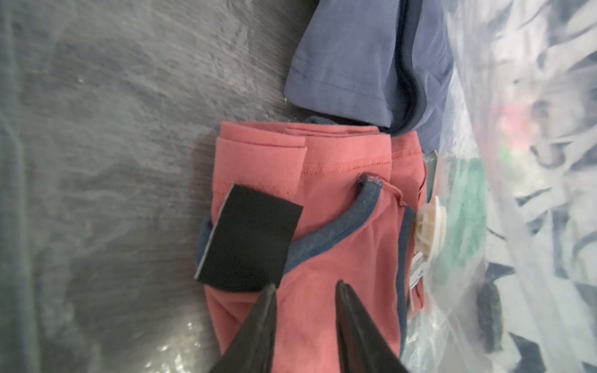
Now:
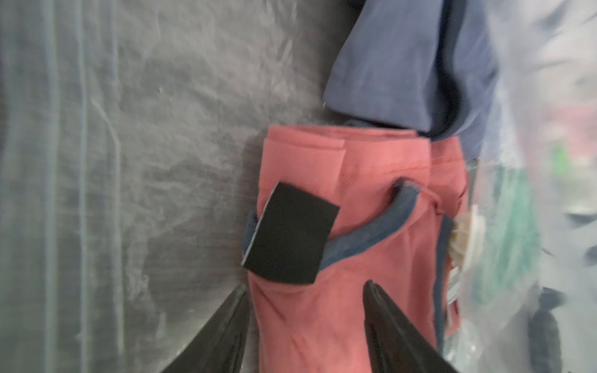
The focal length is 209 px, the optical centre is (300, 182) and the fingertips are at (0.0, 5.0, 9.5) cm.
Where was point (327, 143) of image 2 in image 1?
[287, 141]
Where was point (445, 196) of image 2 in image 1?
[406, 189]
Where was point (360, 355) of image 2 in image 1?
[329, 352]
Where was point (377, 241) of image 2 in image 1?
[343, 238]
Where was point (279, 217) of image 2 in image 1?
[236, 222]
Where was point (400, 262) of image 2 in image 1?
[366, 256]
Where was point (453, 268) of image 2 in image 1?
[415, 255]
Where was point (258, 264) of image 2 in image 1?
[214, 274]
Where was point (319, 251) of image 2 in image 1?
[284, 254]
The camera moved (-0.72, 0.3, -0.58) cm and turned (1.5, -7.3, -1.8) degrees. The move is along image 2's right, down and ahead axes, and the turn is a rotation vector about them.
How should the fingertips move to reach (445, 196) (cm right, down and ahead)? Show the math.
In image 1: (406, 189)
Lens distortion: small
Without the rotation = (406, 189) rotated by (-1.5, 7.3, 1.8) degrees = (442, 199)
Shift in x = 442 - 445 = -3 px, too small to triangulate
Estimated depth: about 17.8 cm
Right of the camera = (x - centre x) * depth / focal length = (445 - 300) * 17.8 / 209 = 12.3 cm
Down from the camera = (y - centre y) * depth / focal length = (196 - 182) * 17.8 / 209 = 1.2 cm
From the fingertips = (right, down, depth) - fingertips = (12.3, 1.2, 17.8) - (0.0, 5.0, 9.5) = (12.3, -3.8, 8.3) cm
Between the fingers? no
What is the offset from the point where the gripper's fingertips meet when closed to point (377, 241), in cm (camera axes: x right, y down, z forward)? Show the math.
In image 1: (343, 238)
Lens distortion: small
Without the rotation = (343, 238) rotated by (-1.5, 7.3, 1.8) degrees = (370, 248)
Shift in x = 370 - 377 = -7 px, too small to triangulate
Estimated depth: about 12.1 cm
Right of the camera: about 4.5 cm
Down from the camera: about 3.2 cm
From the fingertips = (right, down, depth) - fingertips = (4.5, 3.2, 12.1) - (0.0, 5.0, 9.5) = (4.5, -1.8, 2.6) cm
Between the fingers? no
